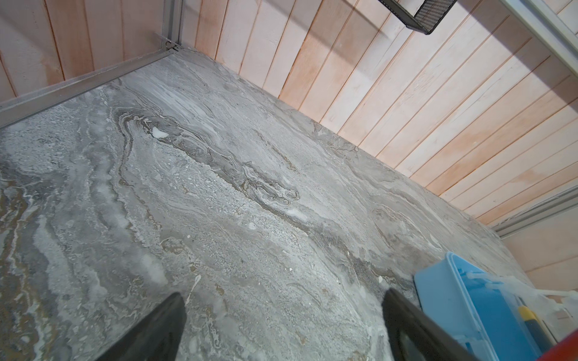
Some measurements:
| farther object (the point at (154, 40) | the point at (344, 262)) | The point at (154, 40) |
| the point at (51, 120) vs the point at (61, 58) farther | The point at (61, 58) |
| real distance the point at (435, 80) to the point at (159, 288) | 67.4 cm |
| the point at (435, 80) camera range | 50.3 cm |
| the point at (210, 148) depth estimate | 31.8 cm |
